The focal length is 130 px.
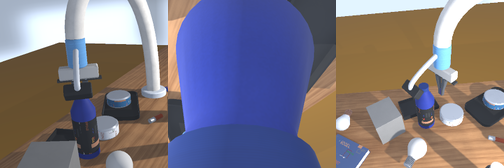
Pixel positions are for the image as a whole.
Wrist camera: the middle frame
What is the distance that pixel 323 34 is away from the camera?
0.558ft

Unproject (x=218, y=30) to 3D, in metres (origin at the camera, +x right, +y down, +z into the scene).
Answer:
(-0.009, -0.014, 0.033)

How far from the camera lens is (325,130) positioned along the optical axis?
174.1 cm

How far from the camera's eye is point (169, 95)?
232mm

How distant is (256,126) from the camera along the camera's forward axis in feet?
0.058

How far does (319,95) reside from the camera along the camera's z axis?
0.779 feet

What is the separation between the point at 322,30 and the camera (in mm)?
167

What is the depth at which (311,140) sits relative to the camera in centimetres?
189.0

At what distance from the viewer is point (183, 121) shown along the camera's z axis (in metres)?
0.271

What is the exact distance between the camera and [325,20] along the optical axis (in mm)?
160
